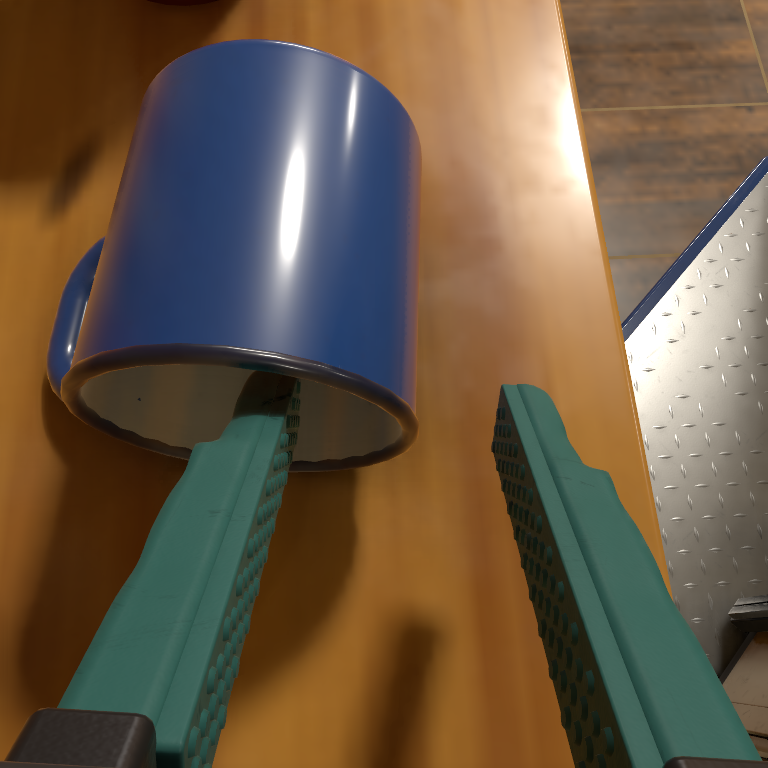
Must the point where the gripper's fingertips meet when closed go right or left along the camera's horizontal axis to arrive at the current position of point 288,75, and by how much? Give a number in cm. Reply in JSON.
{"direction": "left", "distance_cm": 2.4}

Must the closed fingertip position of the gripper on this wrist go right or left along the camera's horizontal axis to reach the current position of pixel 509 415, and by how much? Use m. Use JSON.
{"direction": "right", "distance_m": 0.023}

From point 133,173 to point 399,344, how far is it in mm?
71

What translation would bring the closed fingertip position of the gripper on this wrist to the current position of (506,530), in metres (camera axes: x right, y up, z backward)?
(0.031, -0.035, -0.036)

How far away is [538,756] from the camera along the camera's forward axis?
0.18 meters

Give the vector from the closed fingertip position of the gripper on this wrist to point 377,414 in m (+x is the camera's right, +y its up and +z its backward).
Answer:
(-0.005, -0.002, -0.027)

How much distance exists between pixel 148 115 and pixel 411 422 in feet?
0.31

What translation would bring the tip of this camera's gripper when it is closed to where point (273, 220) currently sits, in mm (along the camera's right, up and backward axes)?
(-26, 39, 21)

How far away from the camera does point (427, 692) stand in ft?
0.62

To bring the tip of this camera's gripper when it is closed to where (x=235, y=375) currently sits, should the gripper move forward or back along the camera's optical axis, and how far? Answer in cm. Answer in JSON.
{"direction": "forward", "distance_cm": 4.5}

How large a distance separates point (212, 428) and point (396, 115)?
3.84 inches

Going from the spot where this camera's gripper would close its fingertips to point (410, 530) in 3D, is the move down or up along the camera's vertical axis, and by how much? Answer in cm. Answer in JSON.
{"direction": "down", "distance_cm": 3.5}

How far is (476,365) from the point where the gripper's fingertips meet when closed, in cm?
5.9

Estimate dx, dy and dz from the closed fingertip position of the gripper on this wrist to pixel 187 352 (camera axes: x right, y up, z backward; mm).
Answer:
(-39, 12, 34)

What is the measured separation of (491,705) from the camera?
188mm

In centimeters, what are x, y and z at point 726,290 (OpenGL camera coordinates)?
(47.4, 12.9, -101.1)

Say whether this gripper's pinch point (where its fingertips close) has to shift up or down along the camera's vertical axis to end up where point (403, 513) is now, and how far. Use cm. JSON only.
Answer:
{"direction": "down", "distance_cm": 3.1}

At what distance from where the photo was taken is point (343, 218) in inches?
6.09

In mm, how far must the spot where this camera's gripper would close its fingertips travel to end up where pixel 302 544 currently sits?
57

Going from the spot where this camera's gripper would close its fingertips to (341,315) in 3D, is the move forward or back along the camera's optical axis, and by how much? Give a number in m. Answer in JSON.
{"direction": "back", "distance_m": 0.021}
